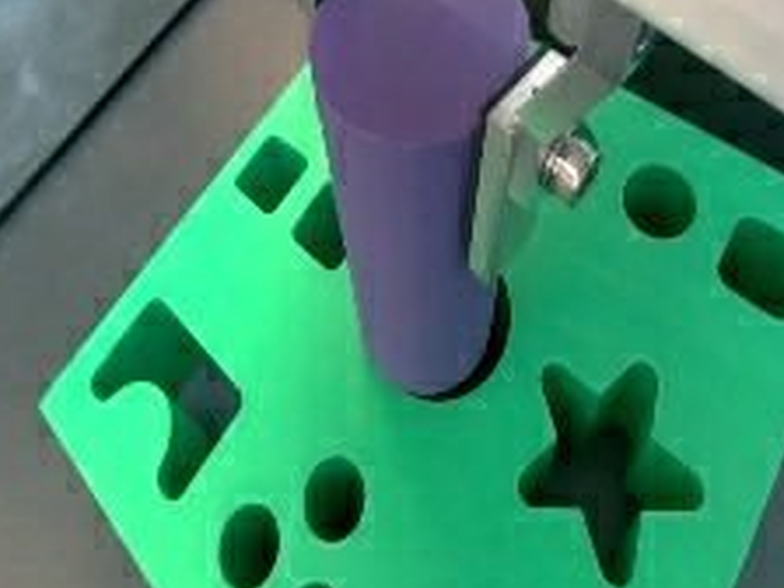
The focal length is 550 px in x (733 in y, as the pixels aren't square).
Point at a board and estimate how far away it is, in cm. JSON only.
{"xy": [743, 488], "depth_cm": 16.8}
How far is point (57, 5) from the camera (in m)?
0.35
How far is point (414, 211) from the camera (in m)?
0.12
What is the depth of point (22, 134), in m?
0.34
